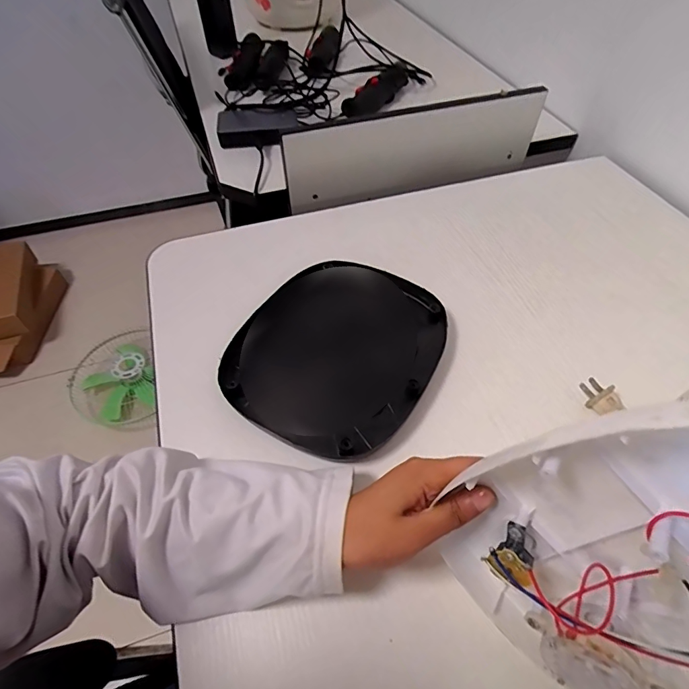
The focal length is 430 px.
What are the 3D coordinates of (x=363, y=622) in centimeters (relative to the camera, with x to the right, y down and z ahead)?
(1.3, 19.4, 30.2)

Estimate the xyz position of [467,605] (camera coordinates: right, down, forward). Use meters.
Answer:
(0.086, 0.183, 0.302)

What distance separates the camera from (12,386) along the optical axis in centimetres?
126.3

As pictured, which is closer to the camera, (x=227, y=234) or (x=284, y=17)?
(x=227, y=234)

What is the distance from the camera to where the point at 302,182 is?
23.69 inches

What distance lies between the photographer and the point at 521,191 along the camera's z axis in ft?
1.954

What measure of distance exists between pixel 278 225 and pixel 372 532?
1.428ft

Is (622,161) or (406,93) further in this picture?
(406,93)

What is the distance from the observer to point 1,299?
1.177 metres

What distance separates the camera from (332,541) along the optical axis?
0.885 ft

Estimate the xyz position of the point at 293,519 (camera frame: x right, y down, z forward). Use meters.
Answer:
(-0.033, 0.114, 0.281)

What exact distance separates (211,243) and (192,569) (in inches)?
16.16

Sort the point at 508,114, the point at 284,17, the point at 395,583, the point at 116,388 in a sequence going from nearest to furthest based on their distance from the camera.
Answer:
the point at 395,583 → the point at 508,114 → the point at 284,17 → the point at 116,388

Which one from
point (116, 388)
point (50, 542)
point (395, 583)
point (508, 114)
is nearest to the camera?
point (50, 542)

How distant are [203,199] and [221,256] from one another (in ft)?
4.034

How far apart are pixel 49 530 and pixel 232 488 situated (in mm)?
114

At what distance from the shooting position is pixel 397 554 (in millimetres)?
264

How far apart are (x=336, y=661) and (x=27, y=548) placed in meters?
0.212

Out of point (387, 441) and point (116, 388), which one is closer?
point (387, 441)

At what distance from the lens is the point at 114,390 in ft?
3.919

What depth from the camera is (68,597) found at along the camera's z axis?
290mm

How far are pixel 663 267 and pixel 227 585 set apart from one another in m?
0.585

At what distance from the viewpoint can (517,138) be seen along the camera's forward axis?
67.1 centimetres
